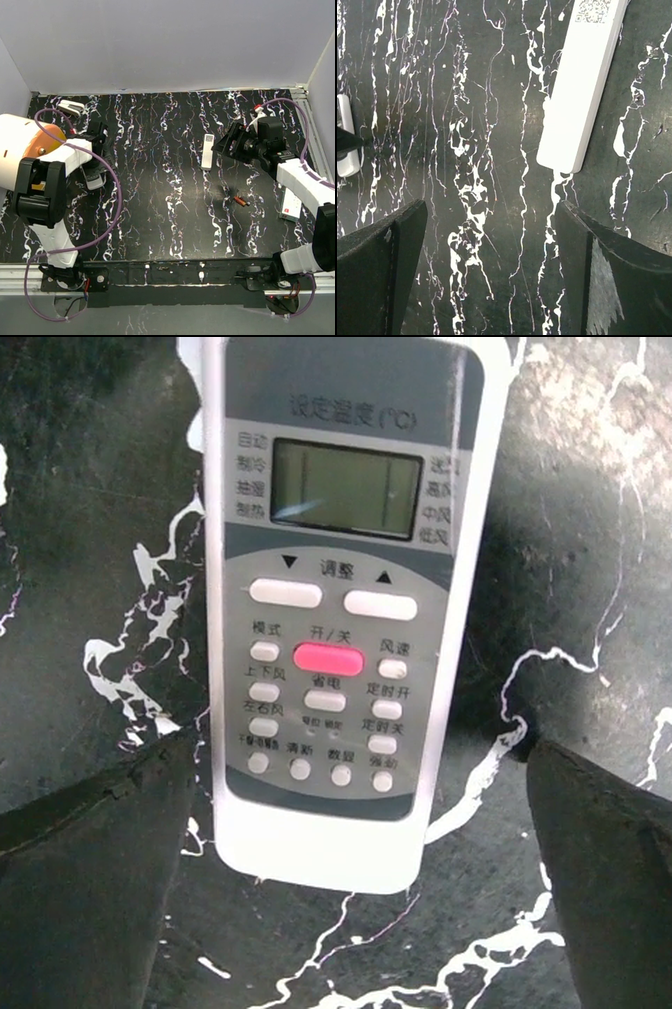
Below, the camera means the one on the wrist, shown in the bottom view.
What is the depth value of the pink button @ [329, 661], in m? around 0.125 metres
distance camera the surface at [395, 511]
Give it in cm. around 11.1 centimetres
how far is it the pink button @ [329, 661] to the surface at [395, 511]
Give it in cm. around 3.3 centimetres
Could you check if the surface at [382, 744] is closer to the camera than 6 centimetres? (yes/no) no
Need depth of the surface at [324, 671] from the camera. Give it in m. around 0.126 metres
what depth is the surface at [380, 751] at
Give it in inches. around 5.2 inches
